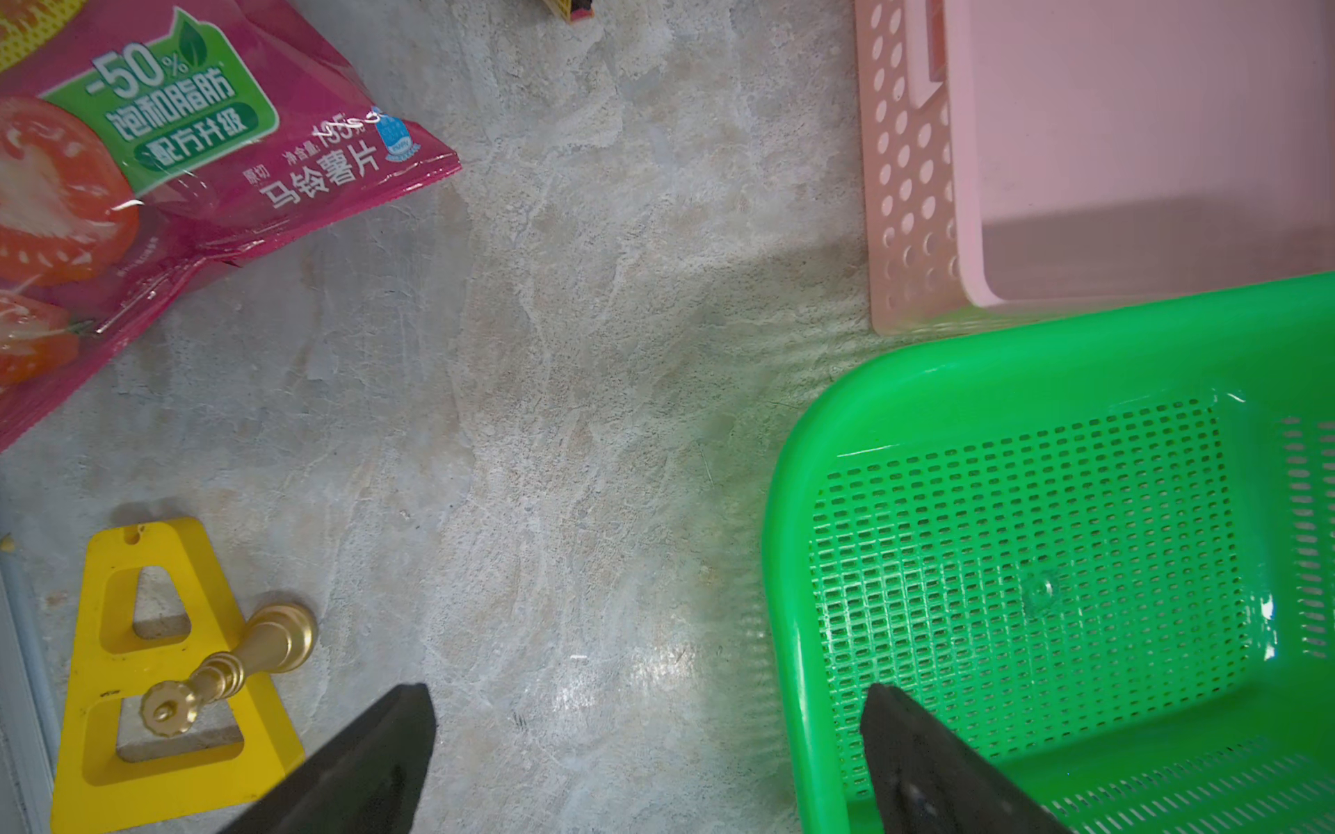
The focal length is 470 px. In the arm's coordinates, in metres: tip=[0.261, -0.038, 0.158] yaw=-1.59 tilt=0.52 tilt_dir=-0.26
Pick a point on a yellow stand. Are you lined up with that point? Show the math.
Yellow stand: pixel (113, 794)
Going straight down, the gripper lands at: (612, 545)
Gap right in the picture ~ -0.218 m
Gap up in the picture ~ -0.094 m
Picture right, in the arm's axes = (cos(yaw), sin(yaw)) = (cos(-1.59), sin(-1.59)) = (-0.019, -1.000)
Picture up, in the arm's axes = (-sin(yaw), cos(yaw)) = (1.000, -0.019)
Move = gap right * picture right + gap up * picture up = -0.218 * (-0.019, -1.000) + (-0.094) * (1.000, -0.019) = (-0.090, 0.220) m
Goal = tip + move = (0.261, -0.038) + (-0.090, 0.220) = (0.171, 0.182) m
Length of the move = sqrt((-0.090)**2 + 0.220**2) = 0.238 m
Lined up (within 0.02 m)? 0.238 >= 0.02, so no
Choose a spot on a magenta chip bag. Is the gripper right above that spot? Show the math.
Magenta chip bag: pixel (197, 134)
Going straight down, the gripper lands at: (612, 545)
Gap right in the picture ~ -0.151 m
Gap up in the picture ~ 0.152 m
Picture right, in the arm's axes = (cos(yaw), sin(yaw)) = (cos(-1.59), sin(-1.59)) = (-0.019, -1.000)
Picture up, in the arm's axes = (-sin(yaw), cos(yaw)) = (1.000, -0.019)
Move = gap right * picture right + gap up * picture up = -0.151 * (-0.019, -1.000) + 0.152 * (1.000, -0.019) = (0.155, 0.148) m
Goal = tip + move = (0.261, -0.038) + (0.155, 0.148) = (0.416, 0.110) m
Length of the move = sqrt(0.155**2 + 0.148**2) = 0.214 m
Lined up (within 0.02 m)? 0.214 >= 0.02, so no
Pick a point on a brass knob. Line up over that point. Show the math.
Brass knob: pixel (275, 647)
Going straight down, the gripper lands at: (612, 545)
Gap right in the picture ~ -0.149 m
Gap up in the picture ~ -0.035 m
Picture right, in the arm's axes = (cos(yaw), sin(yaw)) = (cos(-1.59), sin(-1.59)) = (-0.019, -1.000)
Picture up, in the arm's axes = (-sin(yaw), cos(yaw)) = (1.000, -0.019)
Move = gap right * picture right + gap up * picture up = -0.149 * (-0.019, -1.000) + (-0.035) * (1.000, -0.019) = (-0.032, 0.150) m
Goal = tip + move = (0.261, -0.038) + (-0.032, 0.150) = (0.229, 0.112) m
Length of the move = sqrt((-0.032)**2 + 0.150**2) = 0.153 m
Lined up already (within 0.02 m)? 0.153 >= 0.02, so no
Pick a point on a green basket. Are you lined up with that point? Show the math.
Green basket: pixel (1050, 516)
Going straight down, the gripper lands at: (612, 545)
Gap right in the picture ~ 0.249 m
Gap up in the picture ~ 0.011 m
Picture right, in the arm's axes = (cos(yaw), sin(yaw)) = (cos(-1.59), sin(-1.59)) = (-0.019, -1.000)
Picture up, in the arm's axes = (-sin(yaw), cos(yaw)) = (1.000, -0.019)
Move = gap right * picture right + gap up * picture up = 0.249 * (-0.019, -1.000) + 0.011 * (1.000, -0.019) = (0.006, -0.249) m
Goal = tip + move = (0.261, -0.038) + (0.006, -0.249) = (0.267, -0.287) m
Length of the move = sqrt(0.006**2 + (-0.249)**2) = 0.249 m
Lined up (within 0.02 m)? 0.249 >= 0.02, so no
